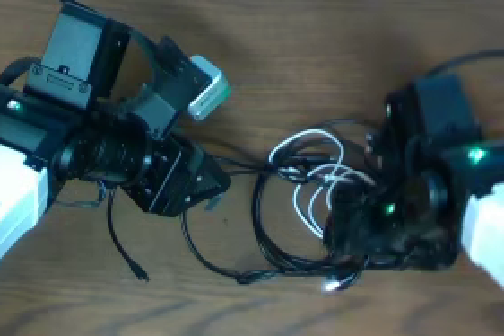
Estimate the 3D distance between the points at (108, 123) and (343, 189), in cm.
26.1
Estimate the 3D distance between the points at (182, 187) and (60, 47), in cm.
16.3
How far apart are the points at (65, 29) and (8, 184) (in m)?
0.14
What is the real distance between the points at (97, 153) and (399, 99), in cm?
25.8
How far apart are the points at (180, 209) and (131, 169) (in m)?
0.06
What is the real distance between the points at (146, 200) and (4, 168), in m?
0.19
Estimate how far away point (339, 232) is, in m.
0.78
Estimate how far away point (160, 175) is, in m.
0.67
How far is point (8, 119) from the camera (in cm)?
54.5
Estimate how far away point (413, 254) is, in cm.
75.3
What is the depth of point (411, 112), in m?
0.68
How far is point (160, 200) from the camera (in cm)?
67.4
